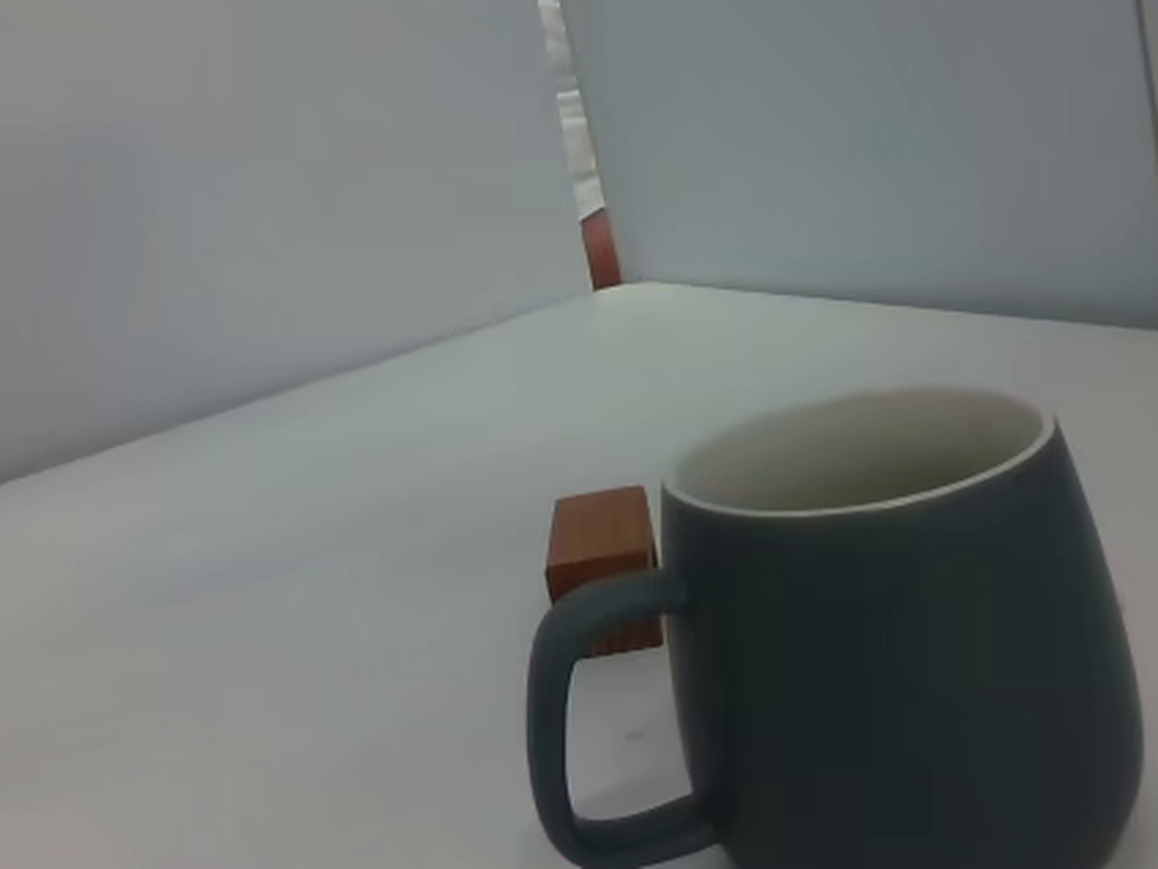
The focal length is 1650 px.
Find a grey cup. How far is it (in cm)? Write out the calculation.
Position in the image: (908, 703)
Opposite edges: (531, 664), (1132, 664)
Apparent size = 1132 - 531 = 601 px
Actual size ≈ 11.8 cm
Distance from the camera = focal length * actual size / apparent size = 1650 * 11.8 / 601 = 32.4 cm
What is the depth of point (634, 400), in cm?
75.4
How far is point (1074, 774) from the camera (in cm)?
31.2
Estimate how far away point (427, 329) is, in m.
0.961
